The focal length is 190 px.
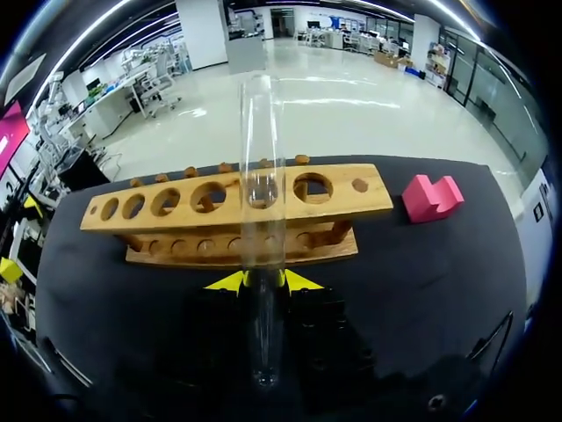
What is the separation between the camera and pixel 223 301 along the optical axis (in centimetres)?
7.4

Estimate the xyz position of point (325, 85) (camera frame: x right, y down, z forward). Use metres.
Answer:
(0.823, -1.773, 2.262)

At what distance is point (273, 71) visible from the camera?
8.883 ft

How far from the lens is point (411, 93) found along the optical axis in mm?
2314

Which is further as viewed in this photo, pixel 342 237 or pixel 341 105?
pixel 341 105

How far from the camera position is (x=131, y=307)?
0.437 feet

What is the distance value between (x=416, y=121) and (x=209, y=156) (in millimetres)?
2620

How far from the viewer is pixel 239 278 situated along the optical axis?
97 millimetres

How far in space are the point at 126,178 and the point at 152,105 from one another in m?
1.739

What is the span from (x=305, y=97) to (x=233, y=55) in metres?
1.809

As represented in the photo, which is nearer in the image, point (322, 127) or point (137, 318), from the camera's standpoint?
point (137, 318)

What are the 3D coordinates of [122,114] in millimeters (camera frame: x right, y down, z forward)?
(-2968, -1817, 2515)

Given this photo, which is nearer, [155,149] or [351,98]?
[155,149]

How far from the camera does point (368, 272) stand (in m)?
0.145

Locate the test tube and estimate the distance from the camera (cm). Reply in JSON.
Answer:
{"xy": [262, 176], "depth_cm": 8.7}

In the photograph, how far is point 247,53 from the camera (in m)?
2.504

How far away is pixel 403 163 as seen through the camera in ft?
0.720

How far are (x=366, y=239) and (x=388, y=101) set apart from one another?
9.657 ft
